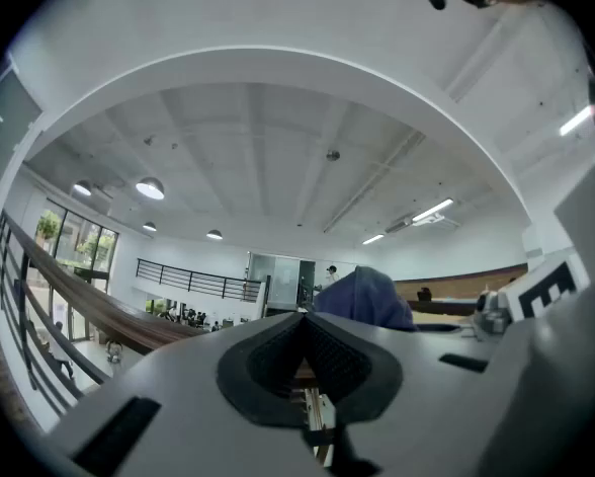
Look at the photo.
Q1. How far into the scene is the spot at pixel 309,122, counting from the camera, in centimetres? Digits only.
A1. 233.0

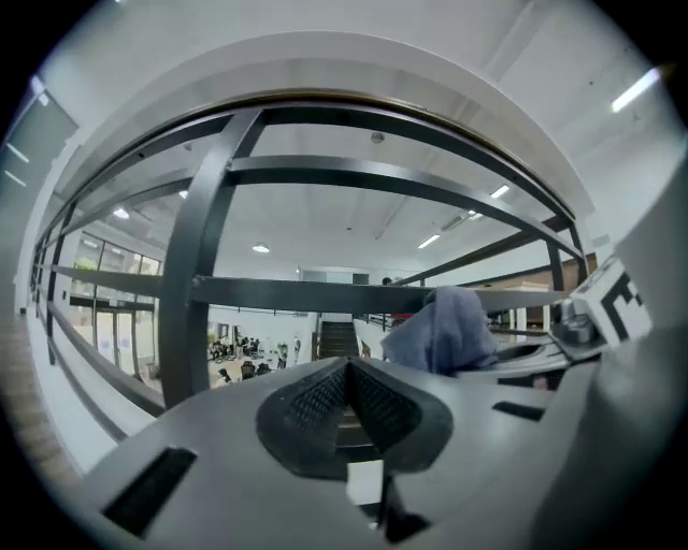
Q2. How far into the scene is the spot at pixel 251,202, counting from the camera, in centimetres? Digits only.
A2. 459.3

